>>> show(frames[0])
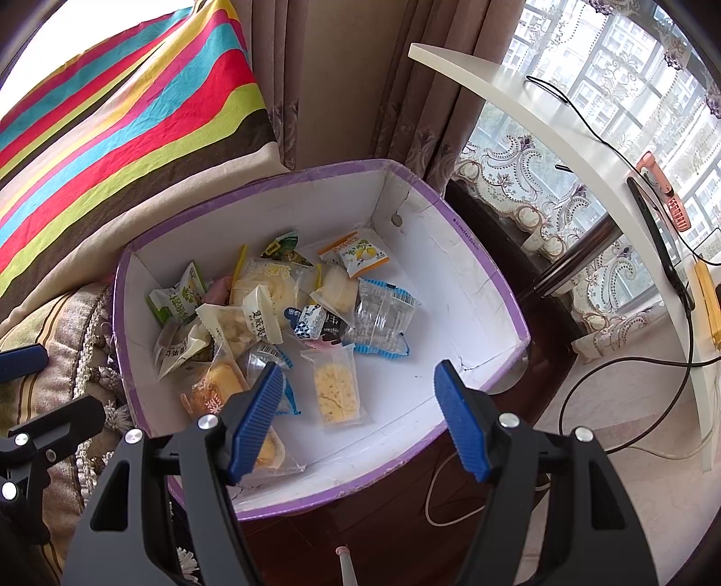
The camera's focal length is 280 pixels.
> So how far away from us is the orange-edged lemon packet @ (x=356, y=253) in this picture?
12 inches
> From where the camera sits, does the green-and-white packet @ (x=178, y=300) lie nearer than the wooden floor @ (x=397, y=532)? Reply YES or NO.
YES
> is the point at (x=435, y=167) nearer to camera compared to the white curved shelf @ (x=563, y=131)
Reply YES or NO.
NO
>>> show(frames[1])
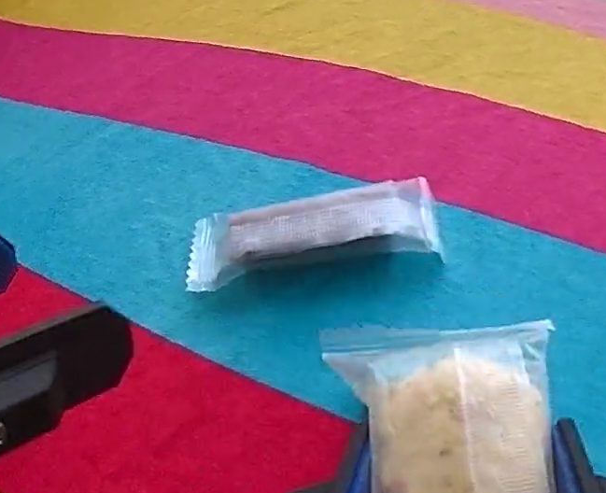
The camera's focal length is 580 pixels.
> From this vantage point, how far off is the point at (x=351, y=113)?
7 inches
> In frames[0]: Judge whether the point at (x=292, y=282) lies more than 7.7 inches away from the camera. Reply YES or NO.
YES
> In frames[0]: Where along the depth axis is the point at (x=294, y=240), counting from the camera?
12 inches
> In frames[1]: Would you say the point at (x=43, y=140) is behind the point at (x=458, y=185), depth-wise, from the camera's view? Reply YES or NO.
YES
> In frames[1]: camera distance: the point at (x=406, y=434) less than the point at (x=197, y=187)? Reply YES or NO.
YES
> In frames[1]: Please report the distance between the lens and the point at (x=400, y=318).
5 inches
